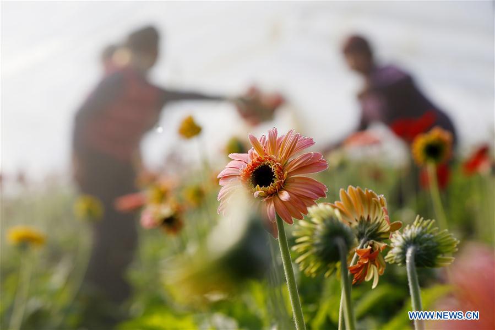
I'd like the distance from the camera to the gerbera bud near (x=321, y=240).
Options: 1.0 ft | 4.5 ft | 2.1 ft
2.1 ft
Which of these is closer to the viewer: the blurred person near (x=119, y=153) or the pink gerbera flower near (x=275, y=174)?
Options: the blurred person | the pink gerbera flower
the pink gerbera flower
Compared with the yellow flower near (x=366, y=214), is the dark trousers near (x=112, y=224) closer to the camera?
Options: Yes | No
No
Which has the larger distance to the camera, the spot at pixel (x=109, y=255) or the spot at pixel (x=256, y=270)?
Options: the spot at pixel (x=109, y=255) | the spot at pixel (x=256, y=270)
the spot at pixel (x=109, y=255)
